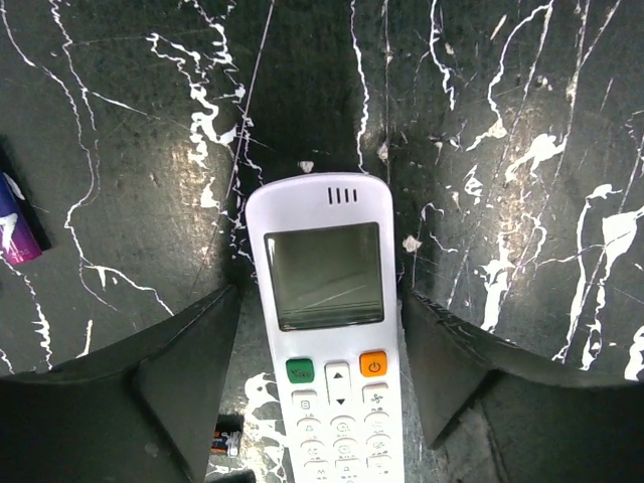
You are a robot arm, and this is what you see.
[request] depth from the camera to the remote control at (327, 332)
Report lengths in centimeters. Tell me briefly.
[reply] The remote control at (327, 332) sits 13.5 cm from the camera.
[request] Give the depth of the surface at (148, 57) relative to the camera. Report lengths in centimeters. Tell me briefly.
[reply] The surface at (148, 57) sits 12.3 cm from the camera.
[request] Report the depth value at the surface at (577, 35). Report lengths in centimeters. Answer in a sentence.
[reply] In this image, the depth of the surface at (577, 35) is roughly 12.4 cm.
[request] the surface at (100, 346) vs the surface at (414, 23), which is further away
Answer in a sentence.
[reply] Between the surface at (100, 346) and the surface at (414, 23), the one lying at greater depth is the surface at (100, 346).
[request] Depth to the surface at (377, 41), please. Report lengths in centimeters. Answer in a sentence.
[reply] The z-distance from the camera to the surface at (377, 41) is 12.3 cm.
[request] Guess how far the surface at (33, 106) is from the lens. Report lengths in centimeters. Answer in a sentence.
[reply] Measured from the camera, the surface at (33, 106) is 12.6 cm away.
